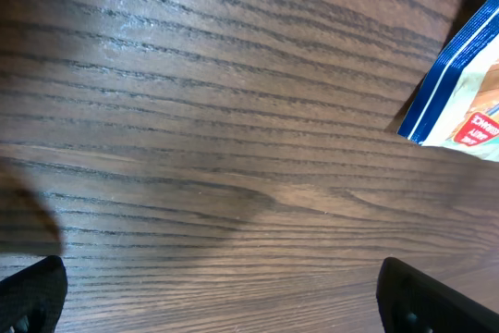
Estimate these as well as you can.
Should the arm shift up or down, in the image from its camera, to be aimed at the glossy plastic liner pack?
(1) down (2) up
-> (2)
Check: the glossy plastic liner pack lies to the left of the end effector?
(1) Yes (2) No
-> (2)
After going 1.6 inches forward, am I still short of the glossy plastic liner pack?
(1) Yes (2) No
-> (1)
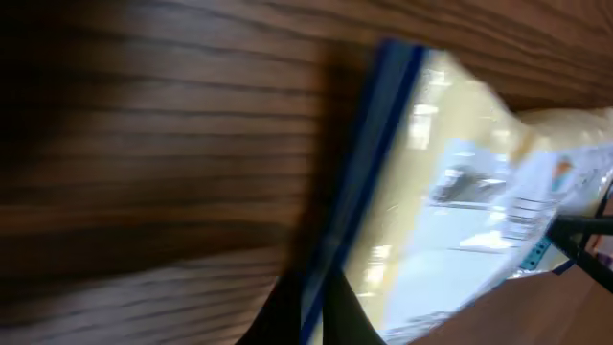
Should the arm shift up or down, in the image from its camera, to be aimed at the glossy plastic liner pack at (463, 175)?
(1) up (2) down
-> (1)
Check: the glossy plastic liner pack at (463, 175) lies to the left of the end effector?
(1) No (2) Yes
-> (1)
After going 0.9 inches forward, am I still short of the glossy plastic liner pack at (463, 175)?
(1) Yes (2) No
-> (1)
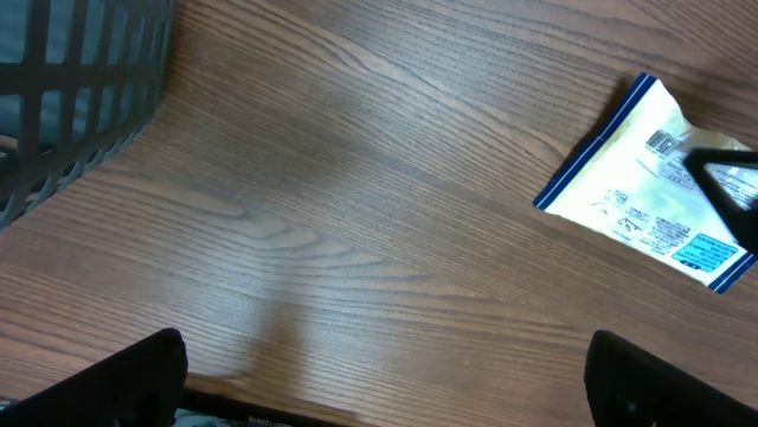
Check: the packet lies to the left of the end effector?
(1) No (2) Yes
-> (1)
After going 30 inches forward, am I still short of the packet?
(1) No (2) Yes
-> (1)
